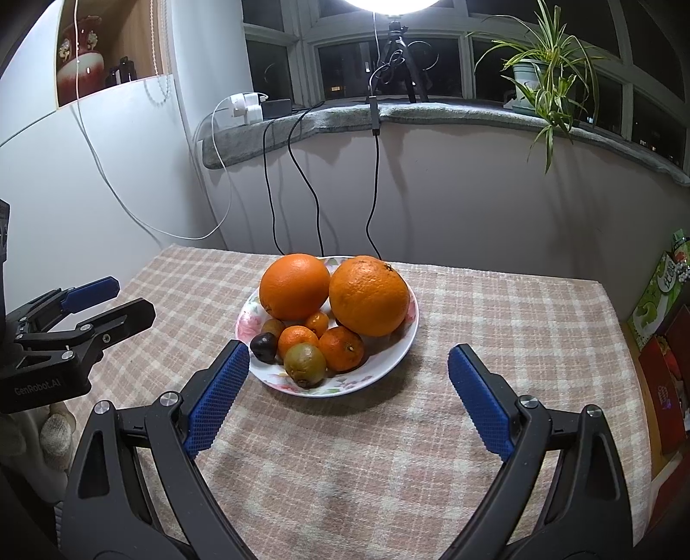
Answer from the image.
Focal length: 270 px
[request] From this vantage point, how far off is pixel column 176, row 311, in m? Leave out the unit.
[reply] 0.322
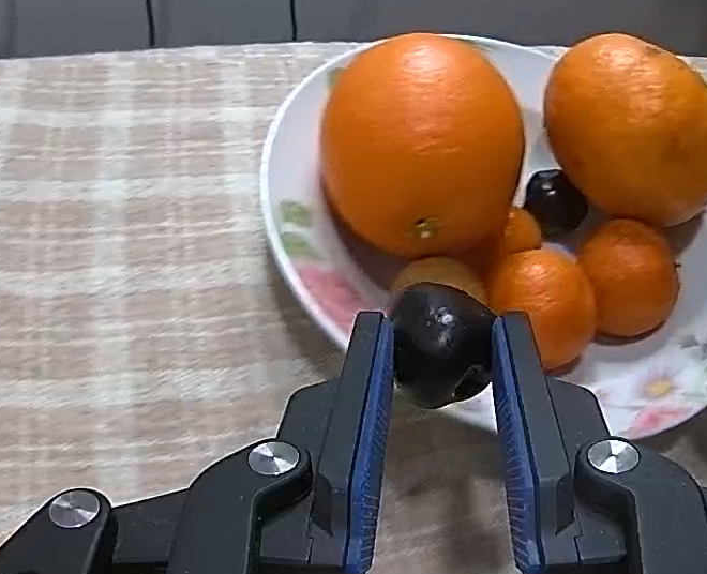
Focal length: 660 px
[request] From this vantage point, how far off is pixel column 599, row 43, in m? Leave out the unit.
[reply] 0.201
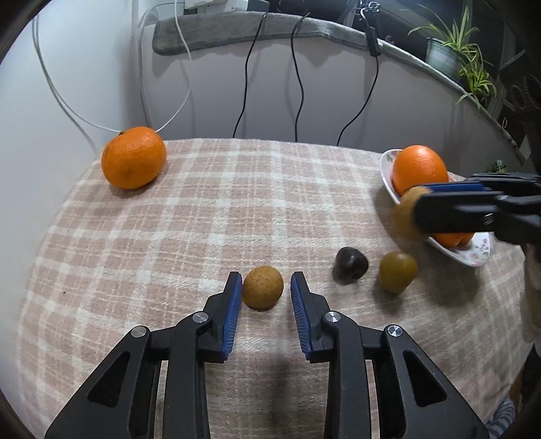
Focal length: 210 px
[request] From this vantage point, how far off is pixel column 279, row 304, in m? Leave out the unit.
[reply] 0.128
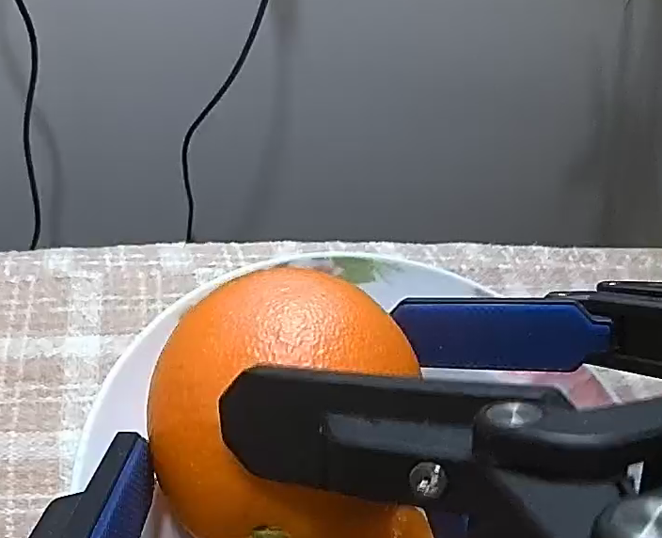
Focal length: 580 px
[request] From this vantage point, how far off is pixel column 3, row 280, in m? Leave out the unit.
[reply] 0.192
